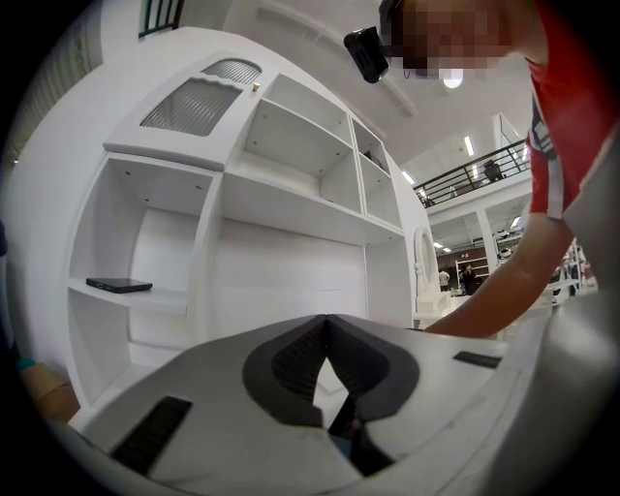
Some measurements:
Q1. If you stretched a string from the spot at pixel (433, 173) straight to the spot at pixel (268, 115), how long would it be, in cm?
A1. 537.0

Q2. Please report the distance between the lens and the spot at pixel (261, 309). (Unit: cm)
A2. 43.9

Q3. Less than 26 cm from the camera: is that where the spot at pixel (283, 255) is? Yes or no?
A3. No.

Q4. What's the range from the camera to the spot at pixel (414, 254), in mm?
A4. 1152

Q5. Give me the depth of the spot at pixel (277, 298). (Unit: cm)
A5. 47.6

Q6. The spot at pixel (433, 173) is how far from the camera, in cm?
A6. 354.0

